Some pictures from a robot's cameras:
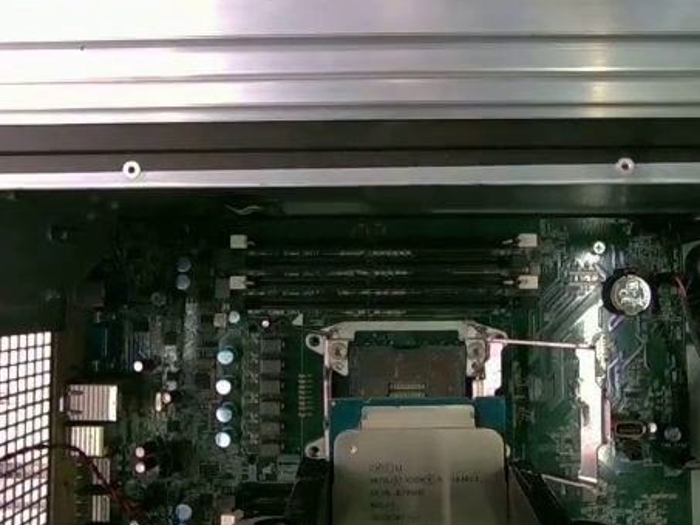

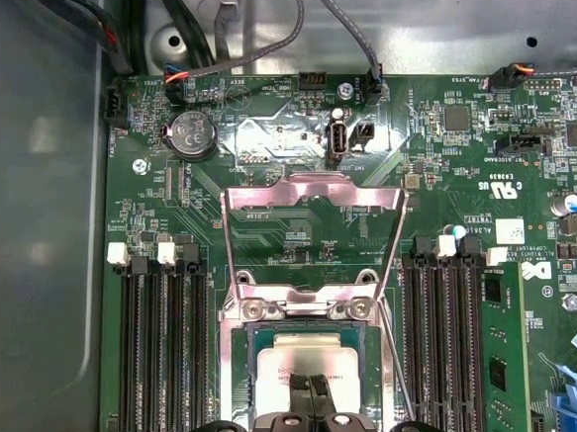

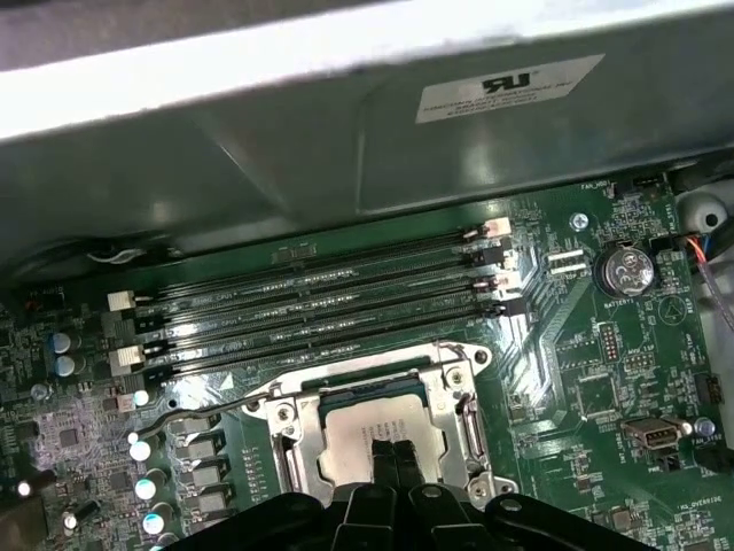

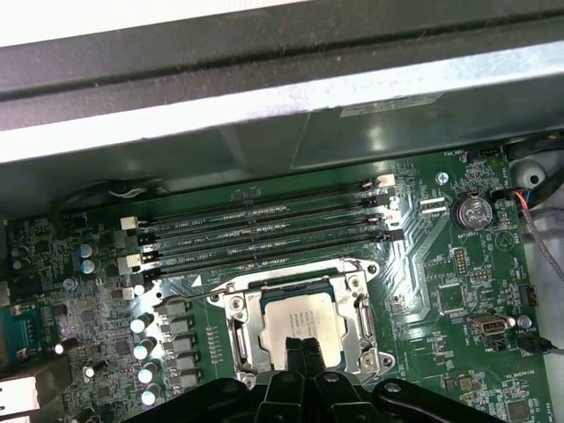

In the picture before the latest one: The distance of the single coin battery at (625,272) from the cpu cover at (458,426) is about nine centimetres.
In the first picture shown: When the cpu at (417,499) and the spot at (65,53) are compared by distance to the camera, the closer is the cpu at (417,499).
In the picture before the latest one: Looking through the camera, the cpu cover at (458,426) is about eighteen centimetres away.
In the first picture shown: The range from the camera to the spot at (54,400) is twenty-nine centimetres.
